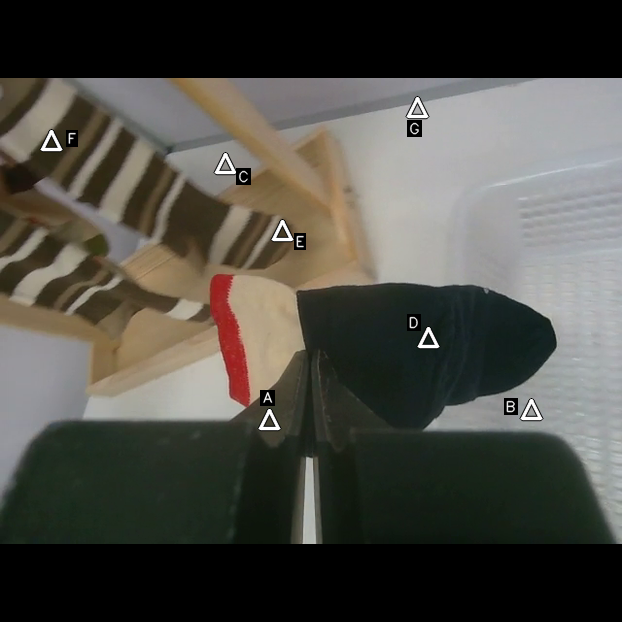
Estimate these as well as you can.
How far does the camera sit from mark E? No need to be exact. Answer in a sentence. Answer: It's roughly 17 inches from the lens.
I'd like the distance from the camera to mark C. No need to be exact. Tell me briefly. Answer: 29 inches or so.
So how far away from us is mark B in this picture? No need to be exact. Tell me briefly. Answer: 14 inches from the camera.
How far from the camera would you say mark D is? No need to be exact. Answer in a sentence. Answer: Its depth is about 6 inches.
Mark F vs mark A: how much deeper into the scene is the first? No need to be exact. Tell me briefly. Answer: 7 inches farther.
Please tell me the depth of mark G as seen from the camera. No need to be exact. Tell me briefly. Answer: Approximately 20 inches.
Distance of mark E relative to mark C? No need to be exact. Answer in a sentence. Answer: They're about 16 inches apart.
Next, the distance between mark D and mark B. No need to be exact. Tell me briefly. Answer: Looks like 10 inches.
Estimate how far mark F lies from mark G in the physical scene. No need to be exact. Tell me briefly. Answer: Approximately 17 inches.
